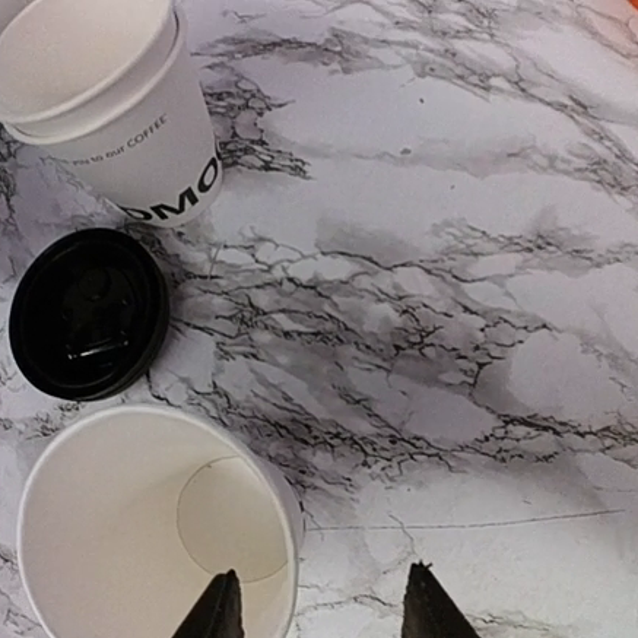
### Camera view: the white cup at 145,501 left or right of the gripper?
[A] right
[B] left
[B]

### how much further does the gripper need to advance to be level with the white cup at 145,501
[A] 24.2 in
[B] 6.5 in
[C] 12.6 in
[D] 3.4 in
[D]

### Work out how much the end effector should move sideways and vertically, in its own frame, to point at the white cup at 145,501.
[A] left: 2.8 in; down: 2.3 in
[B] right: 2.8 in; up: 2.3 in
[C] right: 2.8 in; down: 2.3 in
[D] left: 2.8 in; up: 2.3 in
[A]

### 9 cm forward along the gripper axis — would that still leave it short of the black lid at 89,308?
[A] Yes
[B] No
[A]

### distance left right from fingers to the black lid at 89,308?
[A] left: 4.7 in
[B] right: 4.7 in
[A]

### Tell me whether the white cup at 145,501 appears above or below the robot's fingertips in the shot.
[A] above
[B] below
[A]

